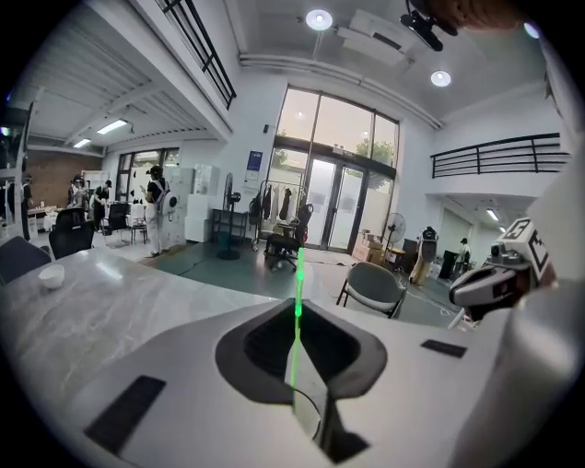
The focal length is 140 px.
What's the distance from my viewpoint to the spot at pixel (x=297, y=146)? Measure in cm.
306.5 cm
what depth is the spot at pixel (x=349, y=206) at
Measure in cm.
357.3 cm
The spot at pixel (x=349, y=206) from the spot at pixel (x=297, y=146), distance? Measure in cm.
206.5 cm
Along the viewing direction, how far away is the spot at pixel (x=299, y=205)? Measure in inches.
125.4 in
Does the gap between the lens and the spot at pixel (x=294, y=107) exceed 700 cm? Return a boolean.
false
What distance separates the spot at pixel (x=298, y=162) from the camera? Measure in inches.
125.8 in
